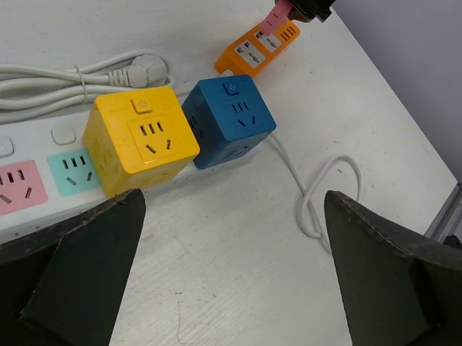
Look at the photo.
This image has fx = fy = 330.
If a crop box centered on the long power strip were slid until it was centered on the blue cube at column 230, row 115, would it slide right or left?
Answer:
right
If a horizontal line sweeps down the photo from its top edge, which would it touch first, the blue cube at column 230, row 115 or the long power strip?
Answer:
the blue cube
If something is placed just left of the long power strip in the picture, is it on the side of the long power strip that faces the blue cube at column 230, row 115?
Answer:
no
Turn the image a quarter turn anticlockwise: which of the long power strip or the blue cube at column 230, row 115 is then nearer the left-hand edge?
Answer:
the blue cube
